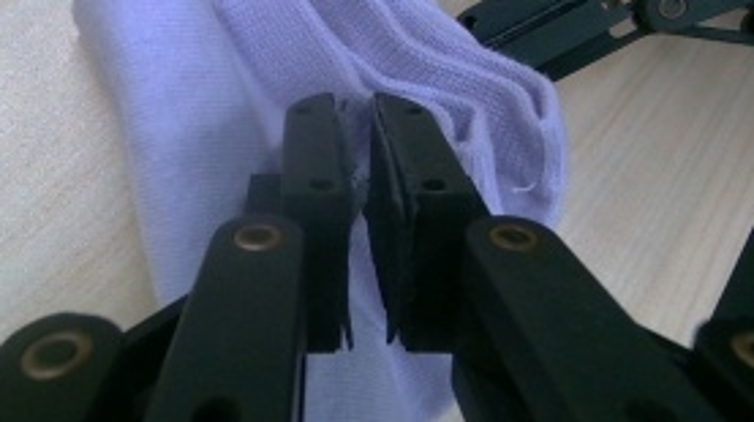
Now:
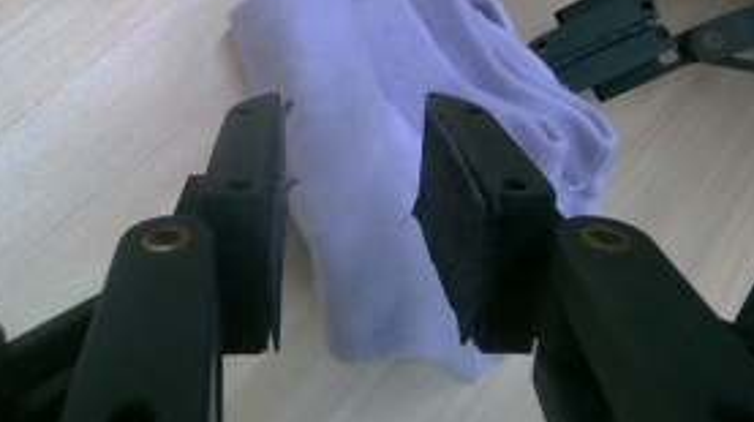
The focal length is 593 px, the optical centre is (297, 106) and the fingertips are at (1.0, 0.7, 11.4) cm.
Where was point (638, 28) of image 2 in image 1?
out of view
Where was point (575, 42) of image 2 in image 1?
[510, 14]
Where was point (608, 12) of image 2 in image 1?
out of view
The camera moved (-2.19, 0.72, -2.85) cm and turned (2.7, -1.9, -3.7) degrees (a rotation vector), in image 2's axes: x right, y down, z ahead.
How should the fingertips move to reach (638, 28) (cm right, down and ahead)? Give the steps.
Same point in image 1: out of view, so can't triangulate
Depth by eye: about 15.2 cm
Right of the camera = (x - centre x) * depth / focal length = (638 - 297) * 15.2 / 593 = 8.7 cm
Down from the camera = (y - centre y) * depth / focal length = (28 - 106) * 15.2 / 593 = -2.0 cm
From the fingertips = (right, down, depth) - fingertips = (8.7, -2.0, 15.2) - (1.0, 0.7, 11.4) = (7.7, -2.7, 3.8) cm
Between the fingers? no
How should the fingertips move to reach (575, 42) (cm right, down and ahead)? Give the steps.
Same point in image 1: (510, 14)
Lens distortion: small
With the camera's turn undone = (510, 14) rotated by (-2.7, 1.9, 3.7) degrees = (536, 56)
Parallax in x = 536 - 575 = -39 px
Pixels from centre = 536 - 297 = 239 px
Depth = (focal length * move right - pixels from centre * move ahead) / parallax = (593 * (-2.19) - 239 * (-2.85)) / (-39) = (-1298.67 - (-681.15)) / (-39) = -617.52 / (-39) = 15.8 cm
Right of the camera = (x - centre x) * depth / focal length = (575 - 297) * 15.8 / 593 = 7.4 cm
Down from the camera = (y - centre y) * depth / focal length = (42 - 106) * 15.8 / 593 = -1.7 cm
From the fingertips = (right, down, depth) - fingertips = (7.4, -1.7, 15.8) - (1.0, 0.7, 11.4) = (6.4, -2.4, 4.4) cm
Between the fingers? no
